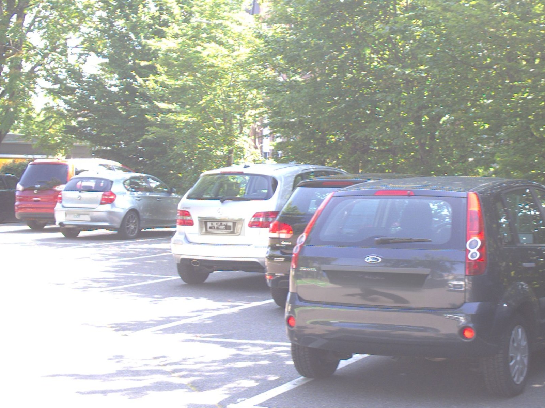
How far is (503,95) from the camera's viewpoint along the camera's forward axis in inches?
592

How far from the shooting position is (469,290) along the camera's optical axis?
7.45m

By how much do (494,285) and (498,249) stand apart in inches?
10.8

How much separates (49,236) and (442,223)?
19.1m

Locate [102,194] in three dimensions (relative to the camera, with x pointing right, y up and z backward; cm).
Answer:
(-359, 20, -2471)

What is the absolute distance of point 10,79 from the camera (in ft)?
129

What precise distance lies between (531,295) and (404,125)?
30.0ft

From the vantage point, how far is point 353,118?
1826 cm

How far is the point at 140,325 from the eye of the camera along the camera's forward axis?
11.7 meters

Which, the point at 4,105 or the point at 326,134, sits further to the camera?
the point at 4,105

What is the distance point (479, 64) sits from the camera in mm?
14824

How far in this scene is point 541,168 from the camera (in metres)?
13.3

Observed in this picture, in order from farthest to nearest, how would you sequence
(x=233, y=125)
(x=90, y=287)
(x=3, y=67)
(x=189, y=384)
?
(x=3, y=67), (x=233, y=125), (x=90, y=287), (x=189, y=384)

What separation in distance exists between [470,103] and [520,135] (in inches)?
50.7

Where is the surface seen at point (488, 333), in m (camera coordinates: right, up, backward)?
(1.36, -0.81, -7.36)

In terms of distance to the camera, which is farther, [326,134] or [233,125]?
[233,125]

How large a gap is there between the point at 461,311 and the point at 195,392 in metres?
2.07

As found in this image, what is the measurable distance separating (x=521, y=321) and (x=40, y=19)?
3054 centimetres

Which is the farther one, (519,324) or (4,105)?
(4,105)

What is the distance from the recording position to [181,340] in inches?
421

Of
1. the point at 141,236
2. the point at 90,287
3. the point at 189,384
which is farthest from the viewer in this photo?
the point at 141,236

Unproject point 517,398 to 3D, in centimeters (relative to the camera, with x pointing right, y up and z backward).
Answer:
(161, -127, -765)

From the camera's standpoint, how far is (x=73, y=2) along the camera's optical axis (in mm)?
37665
